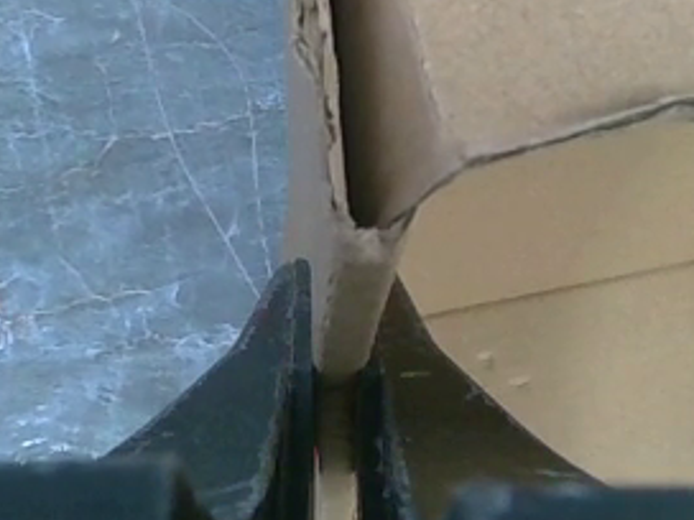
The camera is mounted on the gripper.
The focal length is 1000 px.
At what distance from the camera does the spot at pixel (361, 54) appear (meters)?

0.093 m

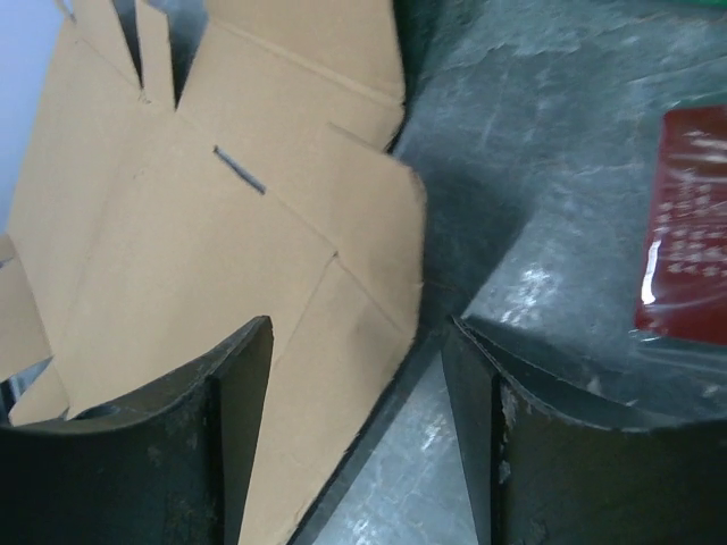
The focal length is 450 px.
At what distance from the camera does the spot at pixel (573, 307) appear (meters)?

0.129 m

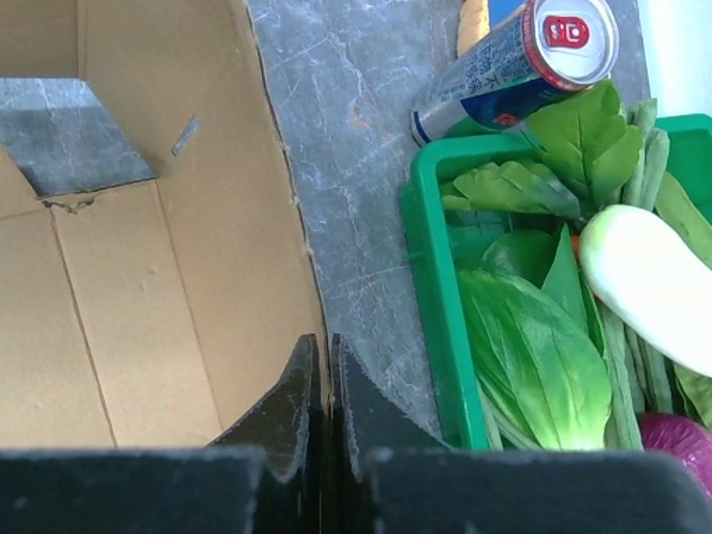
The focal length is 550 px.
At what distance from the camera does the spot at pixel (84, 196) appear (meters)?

0.298 m

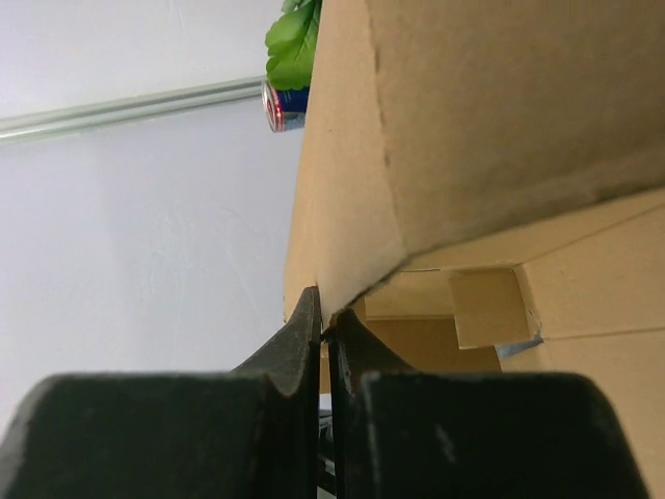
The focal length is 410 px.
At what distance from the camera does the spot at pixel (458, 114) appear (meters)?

0.079 m

